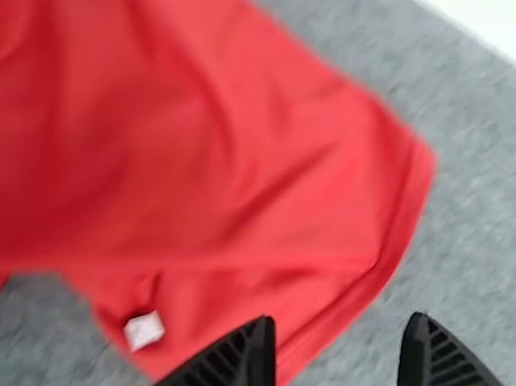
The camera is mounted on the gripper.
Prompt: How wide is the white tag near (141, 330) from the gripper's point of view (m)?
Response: 0.018 m

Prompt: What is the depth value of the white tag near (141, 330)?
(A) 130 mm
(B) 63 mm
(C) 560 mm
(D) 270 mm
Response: (D)

